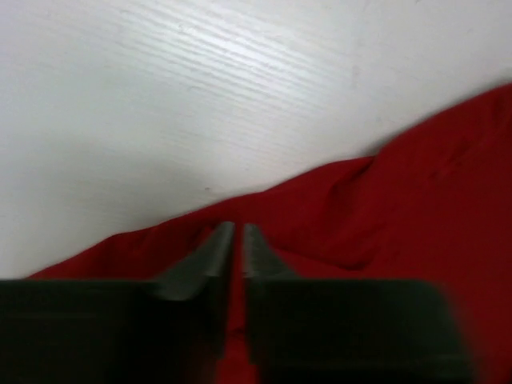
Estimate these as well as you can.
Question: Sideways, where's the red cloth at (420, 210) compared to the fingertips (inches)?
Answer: For the red cloth at (420, 210): 4.8 inches right.

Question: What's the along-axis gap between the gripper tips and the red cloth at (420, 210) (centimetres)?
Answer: The red cloth at (420, 210): 4.8 centimetres.

